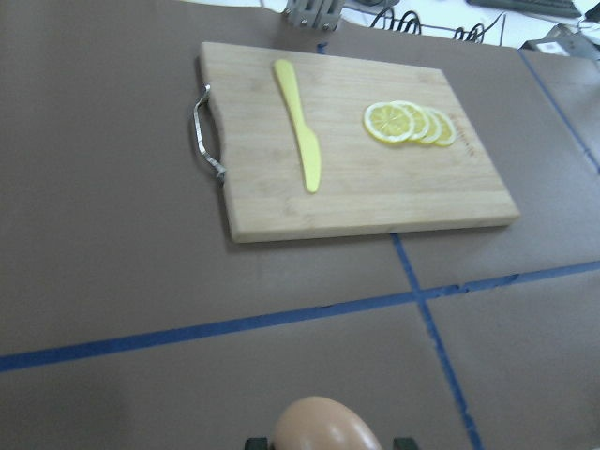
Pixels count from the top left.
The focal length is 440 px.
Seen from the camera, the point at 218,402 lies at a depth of 31 centimeters.
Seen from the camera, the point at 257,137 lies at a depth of 44 centimeters.
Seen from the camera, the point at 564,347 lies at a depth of 47 centimeters.
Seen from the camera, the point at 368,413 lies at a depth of 35 centimeters.
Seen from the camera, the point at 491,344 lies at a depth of 43 centimeters.
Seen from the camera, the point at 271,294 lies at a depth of 37 centimeters.
